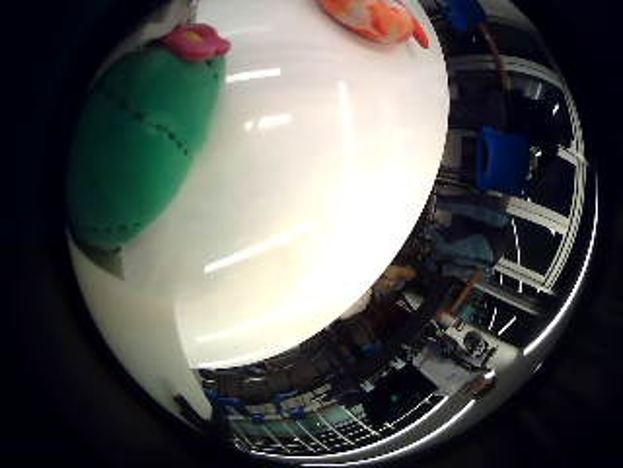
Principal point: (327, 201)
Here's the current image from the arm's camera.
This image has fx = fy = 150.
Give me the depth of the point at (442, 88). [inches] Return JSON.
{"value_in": 7.5}

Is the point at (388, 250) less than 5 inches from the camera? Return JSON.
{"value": false}

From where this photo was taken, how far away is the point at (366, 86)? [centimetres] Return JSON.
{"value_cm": 10.7}

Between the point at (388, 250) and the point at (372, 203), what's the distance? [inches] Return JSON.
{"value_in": 3.4}

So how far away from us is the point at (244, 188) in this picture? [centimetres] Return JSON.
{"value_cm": 8.1}

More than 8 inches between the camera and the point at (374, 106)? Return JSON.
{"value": false}

